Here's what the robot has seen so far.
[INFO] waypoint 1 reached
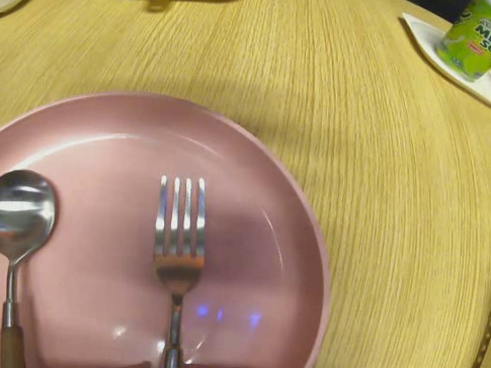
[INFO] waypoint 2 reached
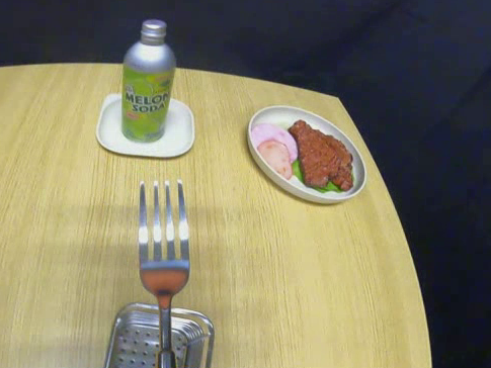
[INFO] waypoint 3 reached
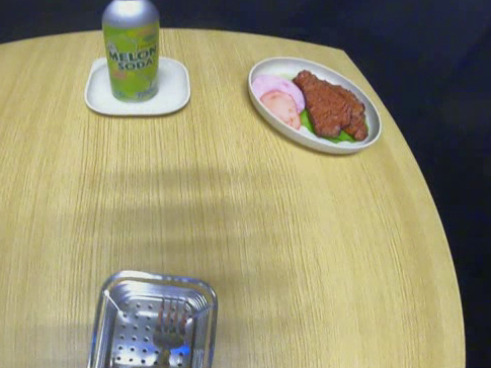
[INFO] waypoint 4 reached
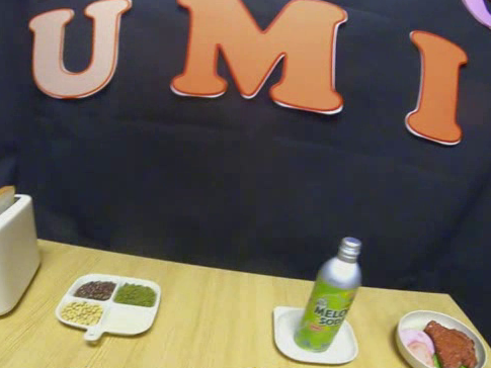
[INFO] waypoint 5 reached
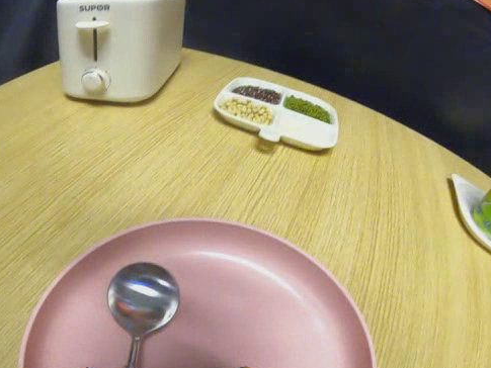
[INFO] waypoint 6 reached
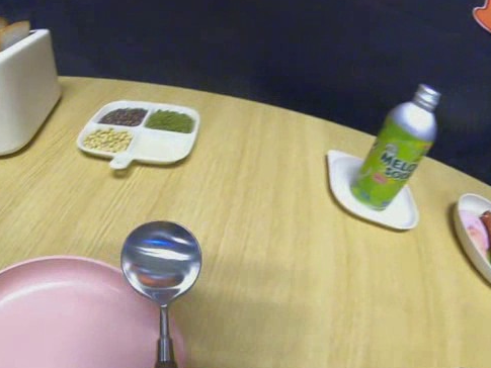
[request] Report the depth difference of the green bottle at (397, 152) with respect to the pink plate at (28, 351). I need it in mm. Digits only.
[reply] 188
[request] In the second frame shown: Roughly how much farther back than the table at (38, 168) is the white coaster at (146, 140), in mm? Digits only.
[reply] 71
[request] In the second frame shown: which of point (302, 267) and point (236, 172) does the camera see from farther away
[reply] point (236, 172)
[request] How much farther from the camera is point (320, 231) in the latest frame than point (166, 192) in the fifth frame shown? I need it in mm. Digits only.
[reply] 94
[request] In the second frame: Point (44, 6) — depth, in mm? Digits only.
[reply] 511
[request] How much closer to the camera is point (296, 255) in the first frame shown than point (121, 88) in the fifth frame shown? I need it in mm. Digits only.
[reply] 221
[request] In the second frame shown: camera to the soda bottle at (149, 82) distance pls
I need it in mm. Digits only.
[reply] 368
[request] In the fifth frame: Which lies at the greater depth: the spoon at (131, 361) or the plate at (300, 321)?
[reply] plate
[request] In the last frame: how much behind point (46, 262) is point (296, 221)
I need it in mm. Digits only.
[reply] 155
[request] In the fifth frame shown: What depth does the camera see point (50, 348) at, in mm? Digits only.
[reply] 139
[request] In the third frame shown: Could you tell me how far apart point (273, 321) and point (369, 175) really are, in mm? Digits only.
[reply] 258
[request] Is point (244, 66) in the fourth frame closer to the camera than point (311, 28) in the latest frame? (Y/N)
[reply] N
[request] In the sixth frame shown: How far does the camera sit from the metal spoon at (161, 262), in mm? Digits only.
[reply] 158
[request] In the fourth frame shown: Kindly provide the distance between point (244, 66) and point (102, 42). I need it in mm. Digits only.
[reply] 351
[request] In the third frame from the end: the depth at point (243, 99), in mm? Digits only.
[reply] 718
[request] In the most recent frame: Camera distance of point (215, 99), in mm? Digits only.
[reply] 655
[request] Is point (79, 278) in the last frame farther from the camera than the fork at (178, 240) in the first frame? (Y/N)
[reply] Y
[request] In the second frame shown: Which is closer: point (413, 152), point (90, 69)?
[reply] point (90, 69)
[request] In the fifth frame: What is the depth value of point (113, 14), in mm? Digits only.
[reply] 311
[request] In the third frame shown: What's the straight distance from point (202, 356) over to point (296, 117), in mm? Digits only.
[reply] 358
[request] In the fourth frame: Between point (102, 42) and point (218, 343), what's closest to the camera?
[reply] point (218, 343)
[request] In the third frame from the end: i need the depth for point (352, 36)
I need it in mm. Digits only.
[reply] 660
